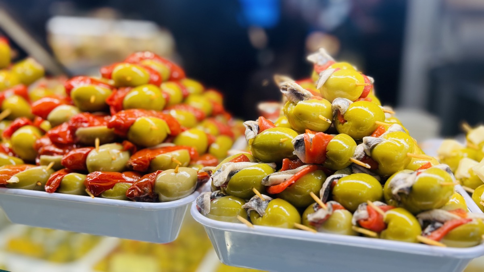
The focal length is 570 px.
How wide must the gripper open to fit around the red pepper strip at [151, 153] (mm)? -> 15
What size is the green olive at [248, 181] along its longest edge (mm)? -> 28
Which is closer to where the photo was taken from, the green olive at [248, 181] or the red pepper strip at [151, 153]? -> green olive
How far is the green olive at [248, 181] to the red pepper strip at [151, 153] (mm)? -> 85
